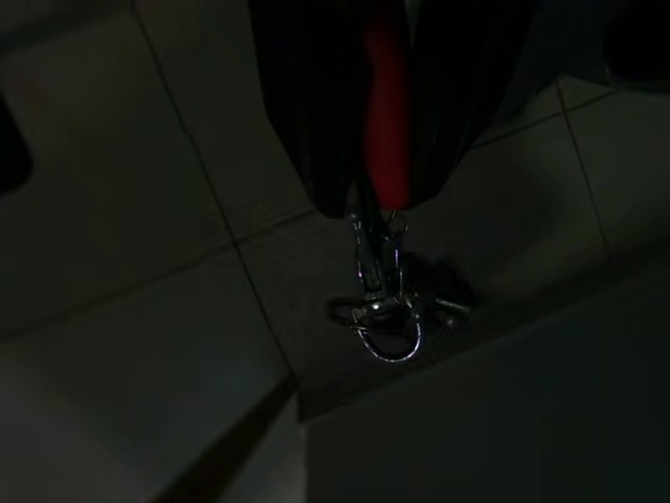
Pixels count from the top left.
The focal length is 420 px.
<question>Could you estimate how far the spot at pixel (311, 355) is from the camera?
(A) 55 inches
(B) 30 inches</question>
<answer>B</answer>
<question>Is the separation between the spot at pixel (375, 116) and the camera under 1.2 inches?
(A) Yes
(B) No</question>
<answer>B</answer>
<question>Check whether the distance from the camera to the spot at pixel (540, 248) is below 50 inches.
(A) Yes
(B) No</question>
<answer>A</answer>
